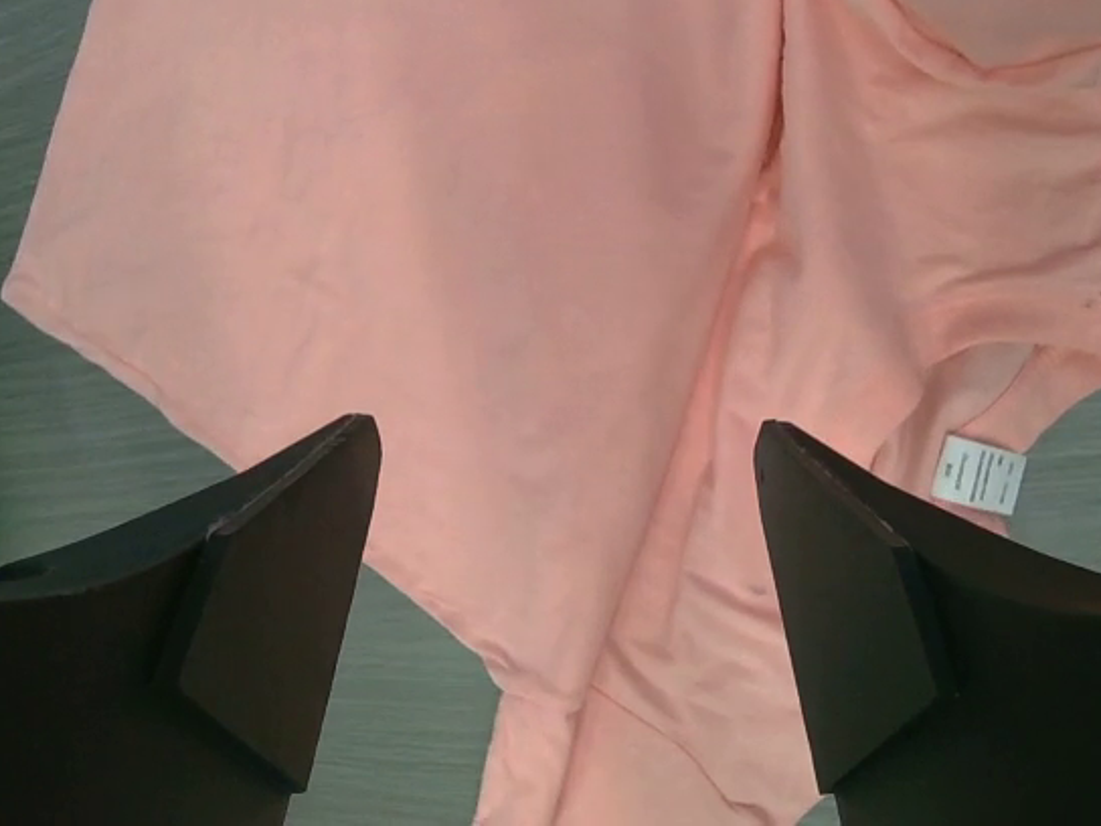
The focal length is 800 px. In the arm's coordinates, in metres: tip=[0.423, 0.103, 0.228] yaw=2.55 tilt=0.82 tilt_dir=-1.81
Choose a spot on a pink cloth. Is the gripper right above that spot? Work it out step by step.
Pink cloth: pixel (452, 158)
Where the gripper would land: (738, 330)
Gap right in the image ≈ -0.138 m
Gap up in the image ≈ 0.078 m
Image right, in the arm's axes = (cos(yaw), sin(yaw)) = (cos(2.55), sin(2.55)) = (-0.830, 0.558)
Image up, in the arm's axes = (-sin(yaw), cos(yaw)) = (-0.558, -0.830)
Move = gap right × image right + gap up × image up = -0.138 × (-0.830, 0.558) + 0.078 × (-0.558, -0.830) = (0.071, -0.142) m
Goal = tip + move = (0.423, 0.103) + (0.071, -0.142) = (0.494, -0.039) m
Length of the move = √(0.071² + (-0.142)²) = 0.159 m
Lined up (within 0.02 m)? 0.159 ≥ 0.02, so no
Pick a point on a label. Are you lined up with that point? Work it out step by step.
Label: pixel (982, 474)
Where the gripper would land: (738, 330)
Gap right in the image ≈ 0.100 m
Gap up in the image ≈ -0.054 m
Image right, in the arm's axes = (cos(yaw), sin(yaw)) = (cos(2.55), sin(2.55)) = (-0.830, 0.558)
Image up, in the arm's axes = (-sin(yaw), cos(yaw)) = (-0.558, -0.830)
Move = gap right × image right + gap up × image up = 0.100 × (-0.830, 0.558) + (-0.054) × (-0.558, -0.830) = (-0.053, 0.101) m
Goal = tip + move = (0.423, 0.103) + (-0.053, 0.101) = (0.370, 0.204) m
Length of the move = √((-0.053)² + 0.101²) = 0.114 m
Lined up (within 0.02 m)? 0.114 ≥ 0.02, so no
